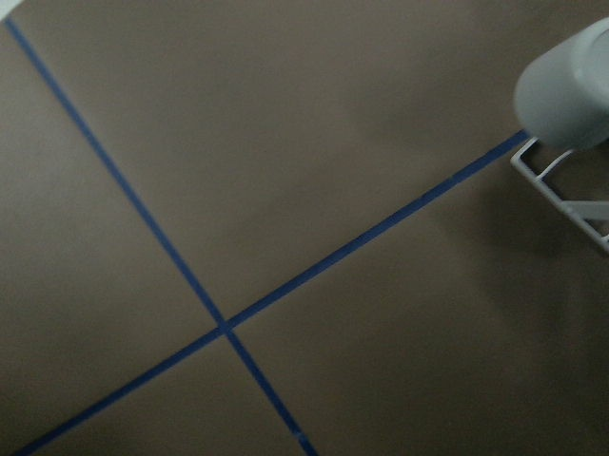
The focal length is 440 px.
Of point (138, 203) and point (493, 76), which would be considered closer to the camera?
point (493, 76)

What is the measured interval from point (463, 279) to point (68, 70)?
1.459 ft

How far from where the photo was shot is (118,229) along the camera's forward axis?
1.499ft

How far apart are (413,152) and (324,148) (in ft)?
0.275

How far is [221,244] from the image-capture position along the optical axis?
1.458ft

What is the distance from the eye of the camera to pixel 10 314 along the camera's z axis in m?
0.481

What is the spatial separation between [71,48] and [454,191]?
40.6 cm

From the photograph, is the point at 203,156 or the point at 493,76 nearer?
the point at 493,76

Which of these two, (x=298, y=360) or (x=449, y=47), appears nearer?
(x=449, y=47)

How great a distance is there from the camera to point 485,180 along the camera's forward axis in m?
0.406

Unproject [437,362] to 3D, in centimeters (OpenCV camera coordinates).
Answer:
(12.7, 12.7, 42.5)

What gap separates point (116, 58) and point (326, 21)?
21.3 cm

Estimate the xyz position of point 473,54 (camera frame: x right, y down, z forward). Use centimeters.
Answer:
(15.2, -15.9, 39.9)

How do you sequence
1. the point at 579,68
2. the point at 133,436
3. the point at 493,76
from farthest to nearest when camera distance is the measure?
the point at 133,436, the point at 493,76, the point at 579,68

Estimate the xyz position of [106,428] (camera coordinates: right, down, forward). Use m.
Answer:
(-0.215, 0.215, 0.477)

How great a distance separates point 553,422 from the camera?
1.360 feet

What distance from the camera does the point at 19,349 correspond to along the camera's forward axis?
483 mm

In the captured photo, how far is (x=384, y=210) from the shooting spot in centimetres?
42.0

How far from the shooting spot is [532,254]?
1.330ft

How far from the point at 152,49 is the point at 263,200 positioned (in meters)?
0.186

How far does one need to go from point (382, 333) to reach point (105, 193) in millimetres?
314

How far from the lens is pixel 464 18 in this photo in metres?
0.398

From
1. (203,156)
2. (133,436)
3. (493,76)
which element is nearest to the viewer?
(493,76)
